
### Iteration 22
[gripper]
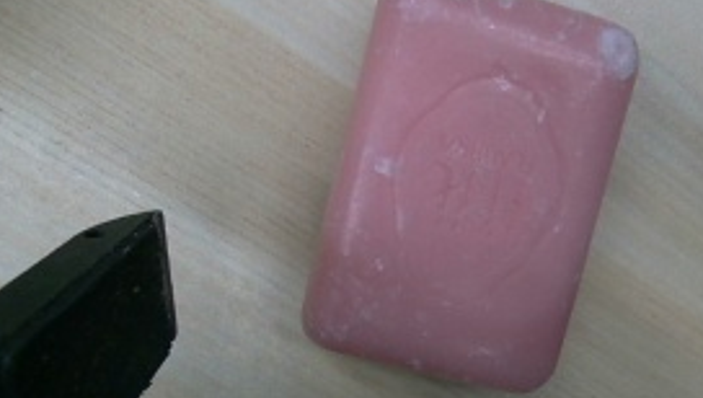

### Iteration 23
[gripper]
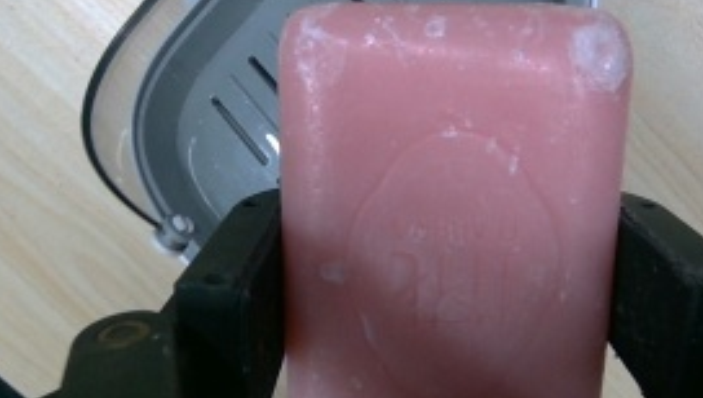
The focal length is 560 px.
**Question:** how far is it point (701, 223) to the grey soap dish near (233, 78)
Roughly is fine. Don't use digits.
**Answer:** Fifteen centimetres

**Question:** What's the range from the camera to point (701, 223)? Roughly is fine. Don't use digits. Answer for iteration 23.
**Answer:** Eighteen centimetres

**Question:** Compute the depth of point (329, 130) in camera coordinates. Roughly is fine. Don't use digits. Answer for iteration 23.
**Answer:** Eight centimetres

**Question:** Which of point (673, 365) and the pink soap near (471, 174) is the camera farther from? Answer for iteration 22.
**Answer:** Point (673, 365)

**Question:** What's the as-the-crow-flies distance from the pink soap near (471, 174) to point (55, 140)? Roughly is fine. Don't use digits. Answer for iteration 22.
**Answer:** Ten centimetres

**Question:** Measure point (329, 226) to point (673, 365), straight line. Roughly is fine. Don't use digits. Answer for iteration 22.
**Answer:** Ten centimetres

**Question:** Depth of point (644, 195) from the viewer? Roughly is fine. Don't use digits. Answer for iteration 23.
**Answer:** Eighteen centimetres

